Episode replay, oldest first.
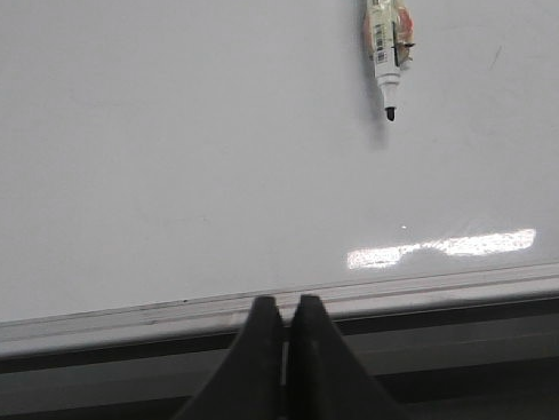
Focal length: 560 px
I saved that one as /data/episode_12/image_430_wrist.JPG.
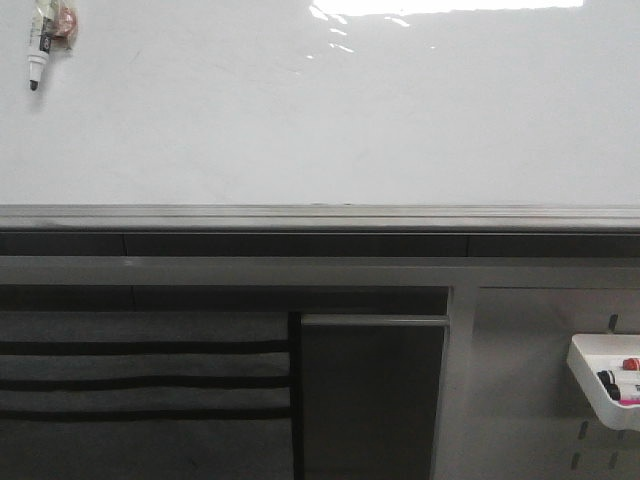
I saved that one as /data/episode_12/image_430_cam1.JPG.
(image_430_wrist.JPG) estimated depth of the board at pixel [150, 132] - 34.3 centimetres
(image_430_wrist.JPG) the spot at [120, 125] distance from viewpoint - 34.5 centimetres
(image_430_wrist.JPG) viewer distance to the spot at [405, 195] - 32.8 centimetres
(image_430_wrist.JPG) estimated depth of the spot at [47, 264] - 33.2 centimetres
